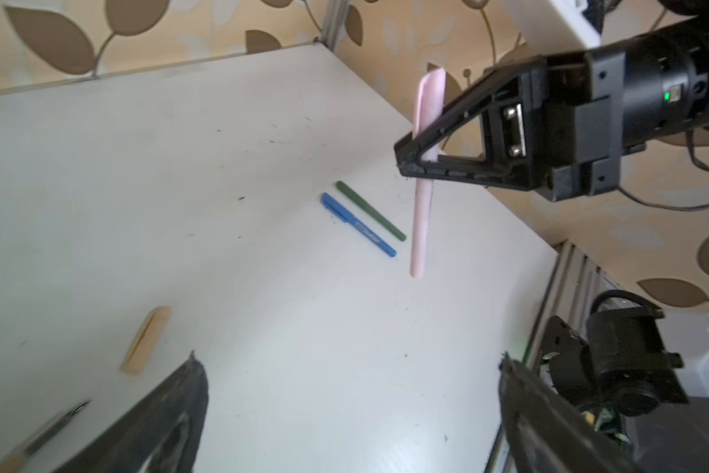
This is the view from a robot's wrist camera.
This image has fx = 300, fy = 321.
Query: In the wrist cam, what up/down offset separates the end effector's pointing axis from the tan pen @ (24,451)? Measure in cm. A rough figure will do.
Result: 16 cm down.
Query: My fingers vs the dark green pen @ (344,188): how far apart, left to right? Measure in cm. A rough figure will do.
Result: 1 cm to the left.
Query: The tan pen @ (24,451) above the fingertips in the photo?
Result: No.
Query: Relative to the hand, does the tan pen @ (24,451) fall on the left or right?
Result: Left.
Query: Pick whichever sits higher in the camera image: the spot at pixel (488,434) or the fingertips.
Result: The fingertips.
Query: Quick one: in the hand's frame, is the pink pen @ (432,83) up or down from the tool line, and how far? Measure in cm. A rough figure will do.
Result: 7 cm up.
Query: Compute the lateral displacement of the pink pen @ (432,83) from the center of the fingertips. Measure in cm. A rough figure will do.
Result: 5 cm to the right.
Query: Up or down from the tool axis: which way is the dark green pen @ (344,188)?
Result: Down.
